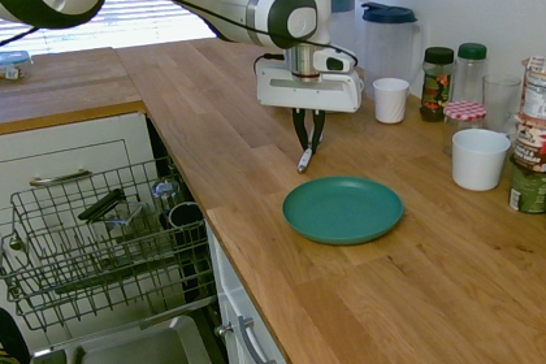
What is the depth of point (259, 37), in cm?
79.6
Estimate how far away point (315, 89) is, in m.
0.935
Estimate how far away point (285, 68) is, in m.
0.929
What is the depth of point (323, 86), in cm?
93.1
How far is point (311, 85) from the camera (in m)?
0.935
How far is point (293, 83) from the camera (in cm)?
94.2
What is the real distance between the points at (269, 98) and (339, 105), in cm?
13.9
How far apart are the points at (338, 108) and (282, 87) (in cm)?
11.3
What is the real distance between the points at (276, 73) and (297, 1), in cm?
17.8
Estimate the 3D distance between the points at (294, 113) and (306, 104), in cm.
3.6
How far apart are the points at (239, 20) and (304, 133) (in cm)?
26.7
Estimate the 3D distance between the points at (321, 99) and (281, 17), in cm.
20.0
